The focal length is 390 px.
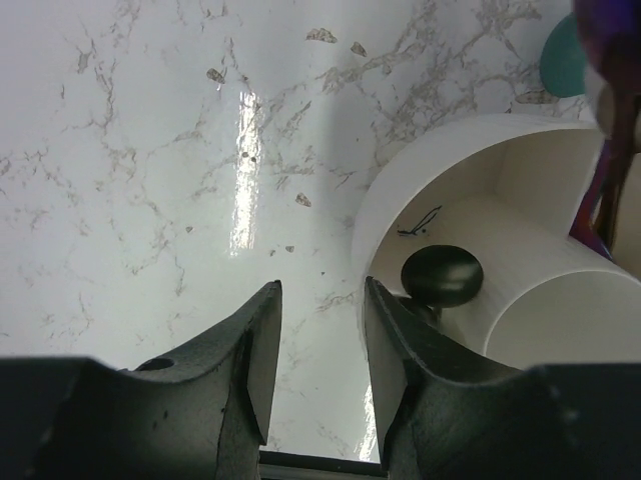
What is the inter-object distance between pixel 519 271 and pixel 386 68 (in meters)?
0.14

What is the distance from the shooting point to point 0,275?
0.26 m

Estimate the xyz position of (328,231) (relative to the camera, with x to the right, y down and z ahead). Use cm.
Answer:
(0.1, -0.6, 25.0)

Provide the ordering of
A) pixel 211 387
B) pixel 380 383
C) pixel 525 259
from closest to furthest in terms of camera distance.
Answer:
pixel 211 387 < pixel 380 383 < pixel 525 259

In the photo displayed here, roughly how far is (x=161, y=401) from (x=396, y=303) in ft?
0.28

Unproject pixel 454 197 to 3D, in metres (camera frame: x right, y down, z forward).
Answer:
(0.075, -0.026, 0.230)

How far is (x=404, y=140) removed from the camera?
22.9 cm

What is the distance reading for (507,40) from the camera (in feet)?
0.69

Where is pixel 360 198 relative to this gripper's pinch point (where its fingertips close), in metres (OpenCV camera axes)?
(0.022, -0.045, 0.093)

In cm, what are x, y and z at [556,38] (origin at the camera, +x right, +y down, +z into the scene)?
(11.5, -10.1, 19.4)

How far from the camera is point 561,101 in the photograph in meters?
0.22

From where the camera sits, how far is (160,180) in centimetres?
23.8

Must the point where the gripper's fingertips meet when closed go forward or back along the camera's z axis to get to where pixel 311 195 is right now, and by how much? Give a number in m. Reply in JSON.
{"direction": "forward", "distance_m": 0.093}

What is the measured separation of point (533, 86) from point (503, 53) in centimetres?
2.6

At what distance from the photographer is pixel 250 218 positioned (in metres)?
0.25

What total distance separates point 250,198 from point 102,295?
0.13 m

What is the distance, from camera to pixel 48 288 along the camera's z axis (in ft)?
0.87

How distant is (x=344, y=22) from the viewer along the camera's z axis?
0.678ft

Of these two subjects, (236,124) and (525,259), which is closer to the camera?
(525,259)

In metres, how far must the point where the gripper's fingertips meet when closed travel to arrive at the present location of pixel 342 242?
0.11

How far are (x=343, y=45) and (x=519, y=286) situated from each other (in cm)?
15.4

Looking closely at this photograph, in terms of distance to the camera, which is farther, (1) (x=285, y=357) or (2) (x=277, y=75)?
(1) (x=285, y=357)

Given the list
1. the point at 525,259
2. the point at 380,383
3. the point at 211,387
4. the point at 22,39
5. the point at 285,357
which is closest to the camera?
the point at 211,387

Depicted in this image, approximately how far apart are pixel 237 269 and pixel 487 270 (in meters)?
0.16

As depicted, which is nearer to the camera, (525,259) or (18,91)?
(525,259)

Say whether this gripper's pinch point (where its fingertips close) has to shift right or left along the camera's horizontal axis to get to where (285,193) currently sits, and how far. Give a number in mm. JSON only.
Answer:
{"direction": "left", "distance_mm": 23}

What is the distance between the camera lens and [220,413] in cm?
6.2
